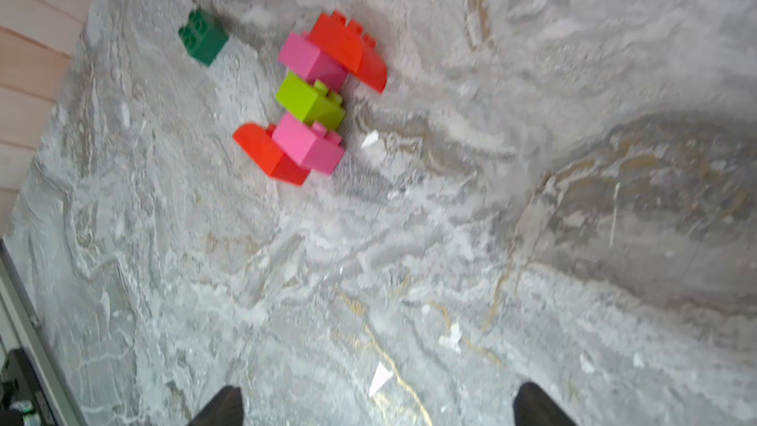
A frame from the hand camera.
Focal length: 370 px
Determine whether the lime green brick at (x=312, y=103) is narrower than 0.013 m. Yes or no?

No.

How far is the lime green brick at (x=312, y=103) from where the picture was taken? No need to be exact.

About 0.22 m.

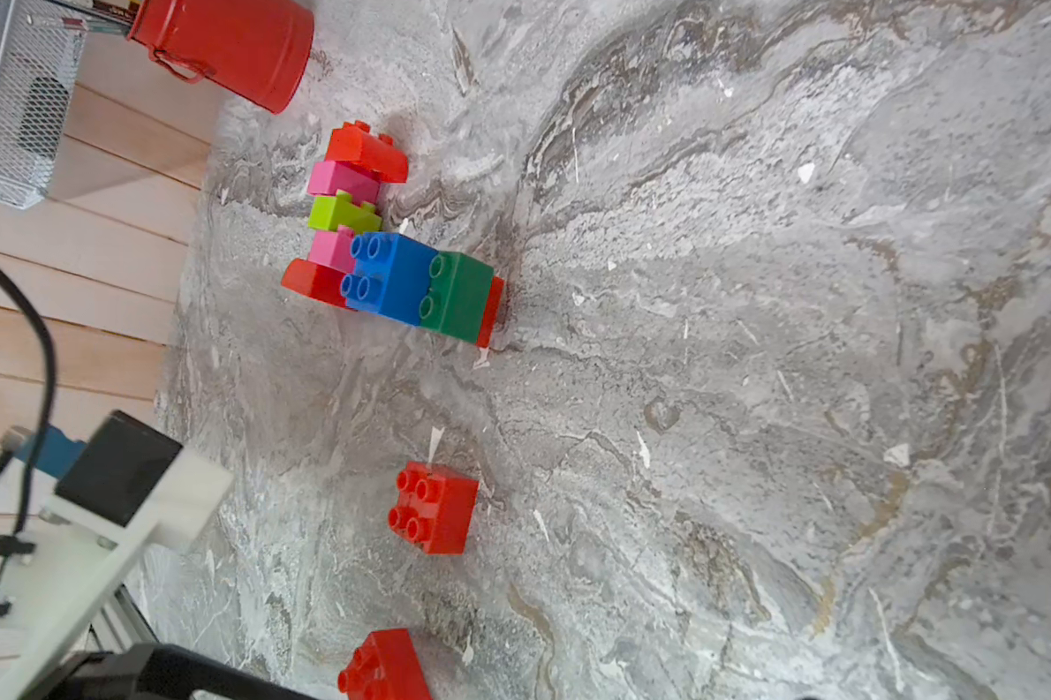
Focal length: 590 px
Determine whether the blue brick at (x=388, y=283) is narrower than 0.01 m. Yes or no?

No.

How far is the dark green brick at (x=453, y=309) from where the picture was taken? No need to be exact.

About 0.25 m.

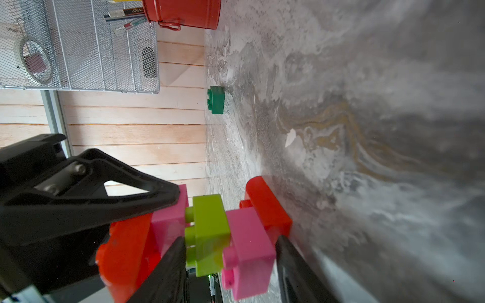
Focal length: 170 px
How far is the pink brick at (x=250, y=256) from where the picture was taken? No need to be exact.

About 0.08 m.

